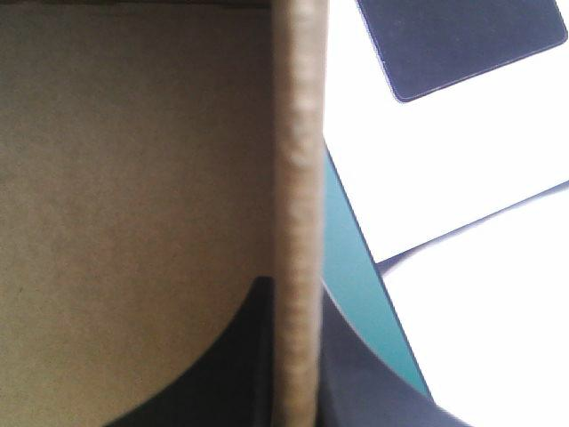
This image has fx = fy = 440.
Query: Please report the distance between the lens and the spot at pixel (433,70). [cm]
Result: approx. 28.8 cm
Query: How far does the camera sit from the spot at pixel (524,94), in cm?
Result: approx. 30.2 cm
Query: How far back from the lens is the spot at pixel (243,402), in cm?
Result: approx. 6.4 cm
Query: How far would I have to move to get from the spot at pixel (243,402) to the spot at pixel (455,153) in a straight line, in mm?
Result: approx. 259 mm
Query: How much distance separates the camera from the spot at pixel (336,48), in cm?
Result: approx. 28.1 cm
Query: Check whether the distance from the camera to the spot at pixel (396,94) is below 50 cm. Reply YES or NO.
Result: YES
